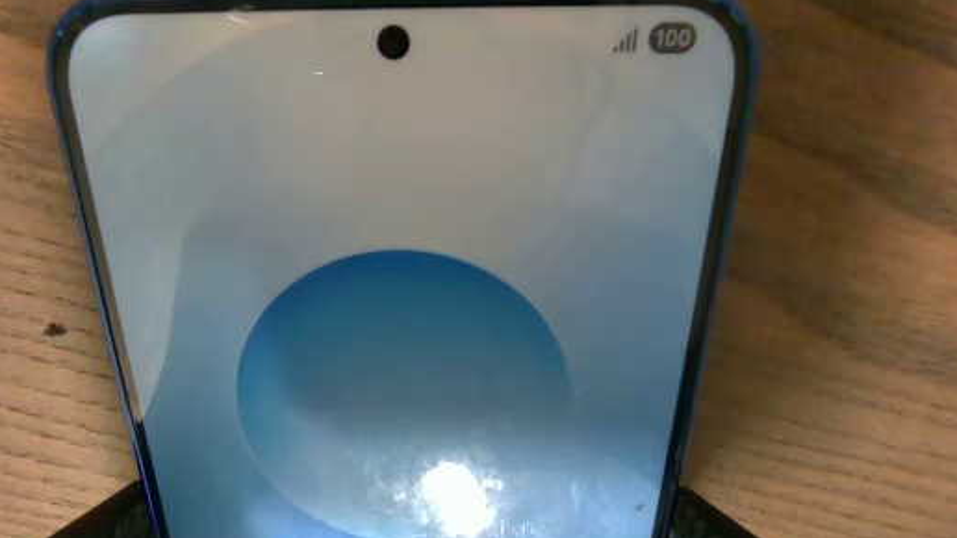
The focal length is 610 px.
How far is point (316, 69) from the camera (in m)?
0.062
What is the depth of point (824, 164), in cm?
7.7
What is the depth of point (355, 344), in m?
0.074
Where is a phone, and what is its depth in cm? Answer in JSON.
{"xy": [405, 173], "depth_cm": 6.6}
